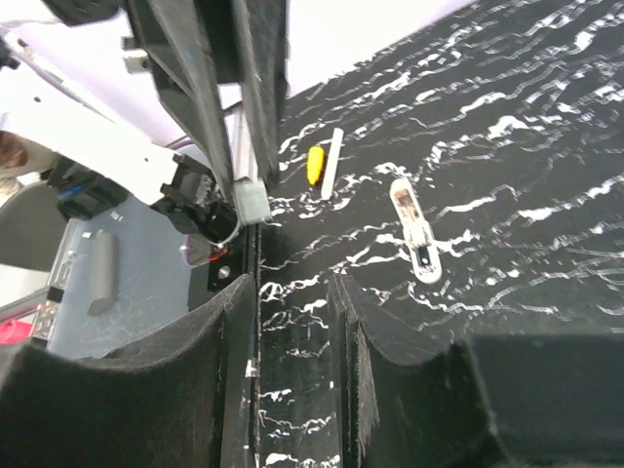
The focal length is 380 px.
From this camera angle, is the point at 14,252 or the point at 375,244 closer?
the point at 375,244

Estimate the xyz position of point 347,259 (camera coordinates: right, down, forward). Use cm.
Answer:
(4.3, 2.8, 47.7)

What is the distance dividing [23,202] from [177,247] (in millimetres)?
764

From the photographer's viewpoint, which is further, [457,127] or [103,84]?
[103,84]

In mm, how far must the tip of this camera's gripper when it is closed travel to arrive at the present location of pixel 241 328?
33

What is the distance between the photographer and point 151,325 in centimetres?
60.8

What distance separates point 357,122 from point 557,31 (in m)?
0.275

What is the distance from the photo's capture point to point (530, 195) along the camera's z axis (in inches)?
15.70

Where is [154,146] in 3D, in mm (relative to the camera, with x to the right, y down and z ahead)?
(-198, -114, 477)

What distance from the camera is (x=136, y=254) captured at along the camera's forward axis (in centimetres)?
72.5

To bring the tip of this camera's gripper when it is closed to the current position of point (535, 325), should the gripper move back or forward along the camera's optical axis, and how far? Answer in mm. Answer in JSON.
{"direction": "forward", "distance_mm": 193}

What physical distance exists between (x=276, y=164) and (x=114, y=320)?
2.102 ft

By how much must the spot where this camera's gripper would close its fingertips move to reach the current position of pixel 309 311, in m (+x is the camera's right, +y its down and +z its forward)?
(0.004, 0.074, 0.320)

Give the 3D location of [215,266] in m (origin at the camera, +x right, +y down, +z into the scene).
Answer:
(-0.148, 0.044, 0.586)

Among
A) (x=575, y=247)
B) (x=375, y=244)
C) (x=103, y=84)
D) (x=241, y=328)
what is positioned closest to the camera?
(x=241, y=328)

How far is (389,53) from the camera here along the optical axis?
62.0 centimetres

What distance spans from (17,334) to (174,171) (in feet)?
2.041

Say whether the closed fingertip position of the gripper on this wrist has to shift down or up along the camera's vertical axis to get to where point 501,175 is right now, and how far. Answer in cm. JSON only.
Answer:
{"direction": "up", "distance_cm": 8.6}

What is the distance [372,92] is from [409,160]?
16.2 centimetres

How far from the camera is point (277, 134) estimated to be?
0.144m

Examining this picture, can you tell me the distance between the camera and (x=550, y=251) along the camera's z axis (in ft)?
1.196

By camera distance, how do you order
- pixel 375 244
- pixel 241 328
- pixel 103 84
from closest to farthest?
pixel 241 328 < pixel 375 244 < pixel 103 84

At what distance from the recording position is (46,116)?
0.400 metres

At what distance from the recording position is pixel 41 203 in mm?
1127

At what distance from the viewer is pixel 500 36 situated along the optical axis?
1.700 ft

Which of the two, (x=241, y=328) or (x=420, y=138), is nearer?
(x=241, y=328)

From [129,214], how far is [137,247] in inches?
4.50
